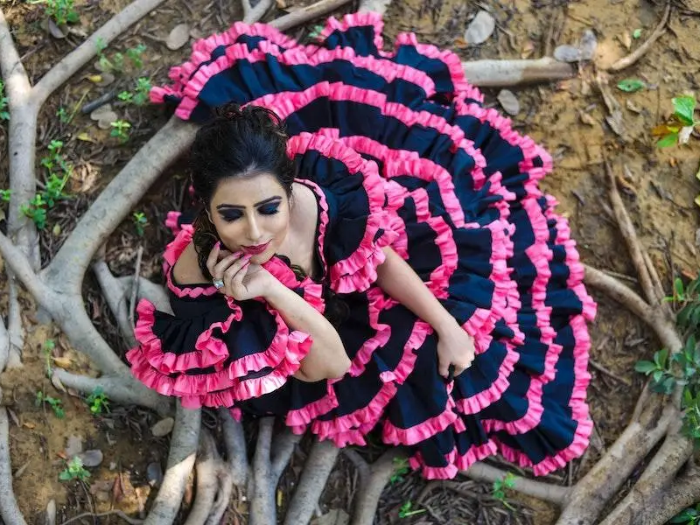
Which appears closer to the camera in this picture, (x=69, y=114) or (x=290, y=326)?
(x=290, y=326)

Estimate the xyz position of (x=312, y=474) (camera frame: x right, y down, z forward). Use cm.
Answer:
(-18, 101, 342)

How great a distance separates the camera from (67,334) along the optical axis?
10.9 ft

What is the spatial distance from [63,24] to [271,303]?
2.05 meters

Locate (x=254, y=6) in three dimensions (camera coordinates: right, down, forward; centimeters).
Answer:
(-51, -137, 385)

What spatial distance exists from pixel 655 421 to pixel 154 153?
2.78m

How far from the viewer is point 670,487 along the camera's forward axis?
3.47 m

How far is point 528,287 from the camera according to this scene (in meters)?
3.48

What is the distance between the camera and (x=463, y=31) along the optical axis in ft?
13.3

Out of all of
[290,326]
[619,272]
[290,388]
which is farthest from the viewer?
[619,272]

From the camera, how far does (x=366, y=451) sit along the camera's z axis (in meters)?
3.62

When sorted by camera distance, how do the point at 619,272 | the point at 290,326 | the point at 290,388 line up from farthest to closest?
the point at 619,272 > the point at 290,388 > the point at 290,326

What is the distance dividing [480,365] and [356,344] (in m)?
0.58

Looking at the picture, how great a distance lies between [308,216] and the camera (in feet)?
9.14

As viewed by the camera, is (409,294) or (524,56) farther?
(524,56)

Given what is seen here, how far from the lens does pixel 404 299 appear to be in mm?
3036

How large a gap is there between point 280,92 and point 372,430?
1706 mm

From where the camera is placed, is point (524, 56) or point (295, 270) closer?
point (295, 270)

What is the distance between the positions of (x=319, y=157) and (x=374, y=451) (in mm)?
1533

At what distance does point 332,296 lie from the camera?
9.89 feet

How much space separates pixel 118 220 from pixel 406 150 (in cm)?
140

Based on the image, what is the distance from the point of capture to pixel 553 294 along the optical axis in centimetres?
355

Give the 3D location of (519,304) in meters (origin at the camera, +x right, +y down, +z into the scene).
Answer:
(0.79, 0.19, 3.39)
